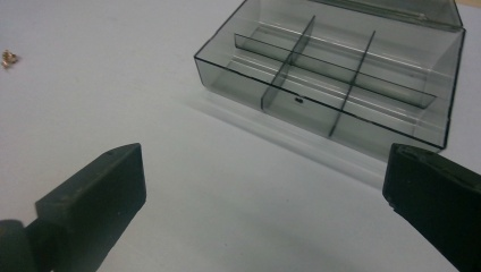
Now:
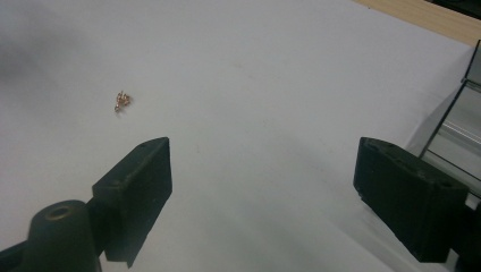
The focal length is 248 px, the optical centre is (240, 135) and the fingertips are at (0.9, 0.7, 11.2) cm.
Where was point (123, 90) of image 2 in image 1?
[9, 49]
